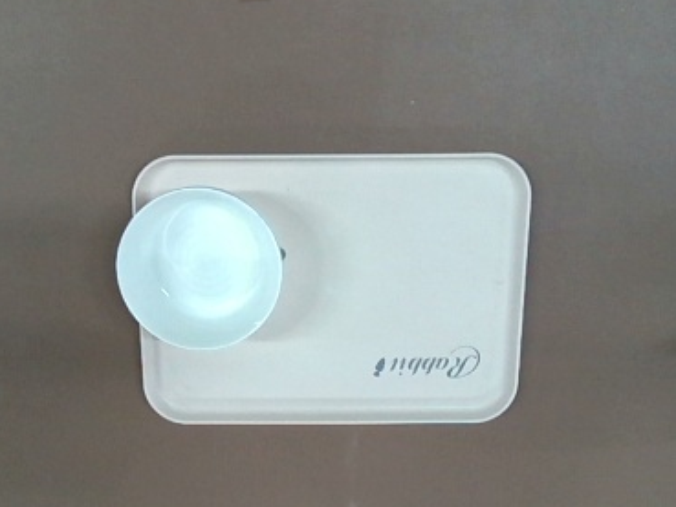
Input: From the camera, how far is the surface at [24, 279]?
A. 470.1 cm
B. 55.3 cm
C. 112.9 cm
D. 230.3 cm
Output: B
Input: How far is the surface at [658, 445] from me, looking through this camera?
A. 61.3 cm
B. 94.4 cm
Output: A
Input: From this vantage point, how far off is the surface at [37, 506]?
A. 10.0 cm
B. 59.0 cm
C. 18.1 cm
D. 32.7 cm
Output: B
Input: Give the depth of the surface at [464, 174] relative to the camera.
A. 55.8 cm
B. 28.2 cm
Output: A
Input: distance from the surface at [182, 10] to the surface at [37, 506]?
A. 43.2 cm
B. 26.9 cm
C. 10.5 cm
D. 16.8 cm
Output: A
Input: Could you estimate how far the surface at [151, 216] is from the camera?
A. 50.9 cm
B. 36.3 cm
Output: A
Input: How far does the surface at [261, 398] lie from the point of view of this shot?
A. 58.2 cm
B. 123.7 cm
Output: A
